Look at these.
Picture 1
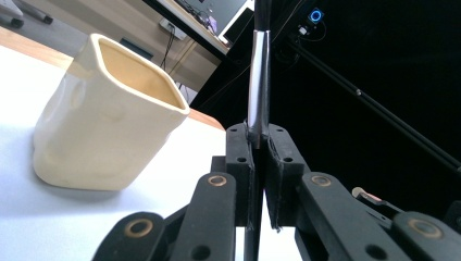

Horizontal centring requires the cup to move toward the right.
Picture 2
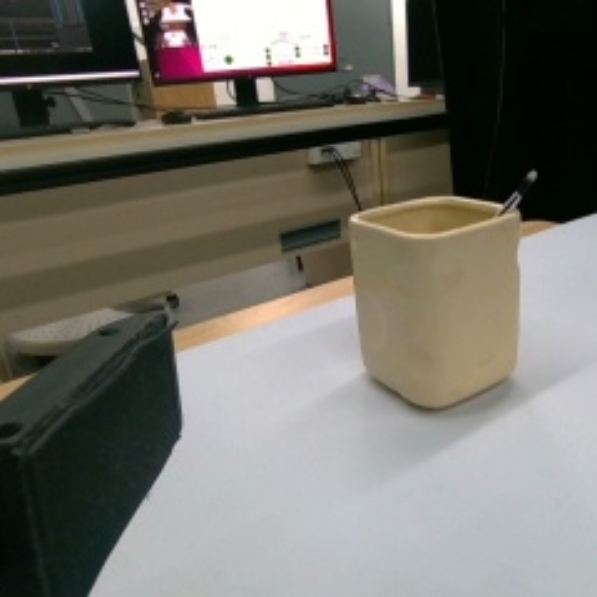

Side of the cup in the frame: right.
